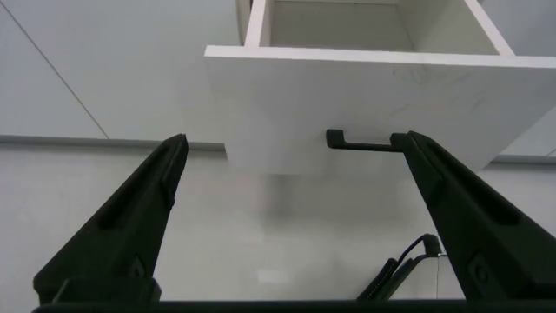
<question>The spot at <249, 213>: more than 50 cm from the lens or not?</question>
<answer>Yes</answer>
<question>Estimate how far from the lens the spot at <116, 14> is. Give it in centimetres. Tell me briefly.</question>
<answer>Close to 44.6 cm.</answer>
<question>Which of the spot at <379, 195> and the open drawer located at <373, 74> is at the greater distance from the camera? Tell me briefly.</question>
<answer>The spot at <379, 195> is the more distant one.</answer>
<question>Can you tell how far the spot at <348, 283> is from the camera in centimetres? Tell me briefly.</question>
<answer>59.5 cm or so.</answer>
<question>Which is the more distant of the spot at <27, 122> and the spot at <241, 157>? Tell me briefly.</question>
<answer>The spot at <27, 122> is further.</answer>
